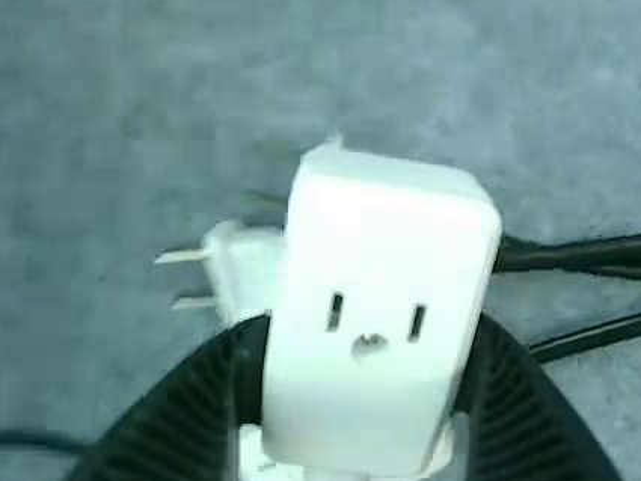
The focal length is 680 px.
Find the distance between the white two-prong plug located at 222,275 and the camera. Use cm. around 15.5 centimetres
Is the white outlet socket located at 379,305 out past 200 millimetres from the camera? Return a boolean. false
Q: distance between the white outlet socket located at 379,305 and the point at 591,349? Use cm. around 7.5 centimetres
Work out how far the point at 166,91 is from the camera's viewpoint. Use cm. around 14.9 centimetres
